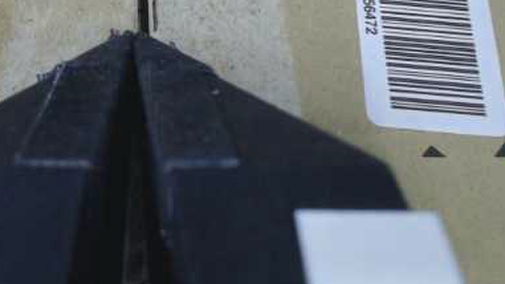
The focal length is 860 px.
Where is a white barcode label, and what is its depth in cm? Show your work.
Position in the image: (420, 12)
Edge pixels: (358, 19), (490, 5)
Span in the image = √((490 - 358)² + (19 - 5)²) = 133 px
True span ≈ 2.9 cm
Depth = focal length · true span / span in the image = 860 · 2.9 / 133 = 18.8 cm
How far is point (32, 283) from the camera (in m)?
0.080
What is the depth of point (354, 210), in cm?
8.5
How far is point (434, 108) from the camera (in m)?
0.169
